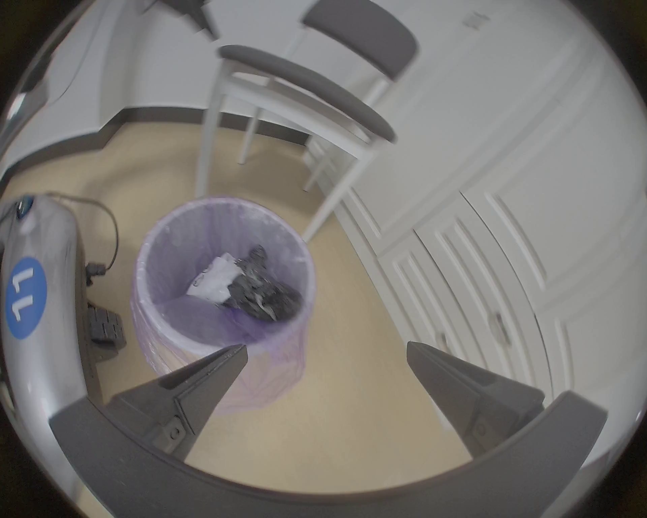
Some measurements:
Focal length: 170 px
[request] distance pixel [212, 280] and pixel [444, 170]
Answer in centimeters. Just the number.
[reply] 63.5
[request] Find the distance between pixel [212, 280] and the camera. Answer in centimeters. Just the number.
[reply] 25.3
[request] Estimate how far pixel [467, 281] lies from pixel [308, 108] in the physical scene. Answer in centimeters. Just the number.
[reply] 56.7
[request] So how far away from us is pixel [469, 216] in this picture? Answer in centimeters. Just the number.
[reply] 38.4
